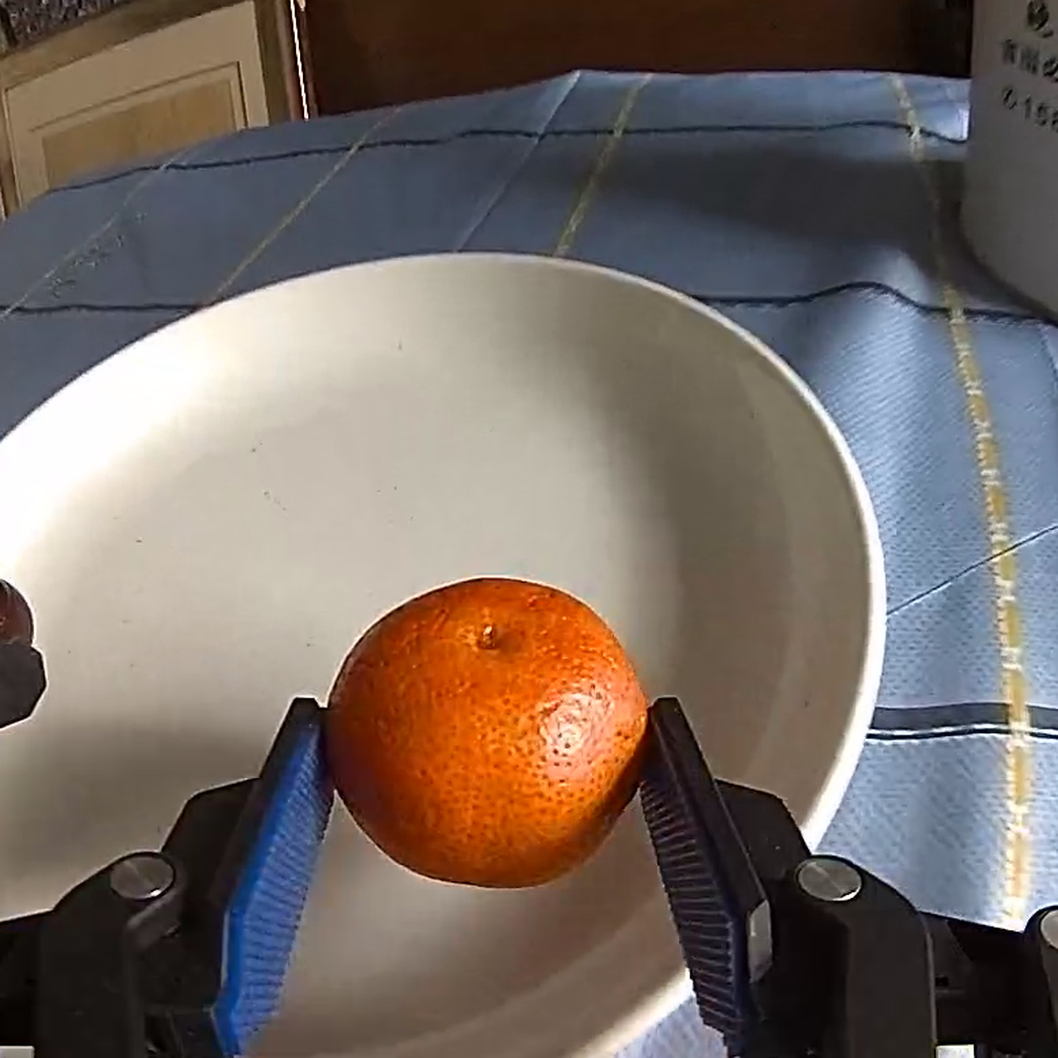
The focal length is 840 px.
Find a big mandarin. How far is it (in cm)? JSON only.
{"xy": [486, 713], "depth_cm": 10.7}
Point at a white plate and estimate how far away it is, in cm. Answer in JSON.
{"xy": [321, 450], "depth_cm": 25.1}
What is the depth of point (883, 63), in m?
0.836
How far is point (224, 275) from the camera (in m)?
0.376
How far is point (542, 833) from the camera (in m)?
0.105
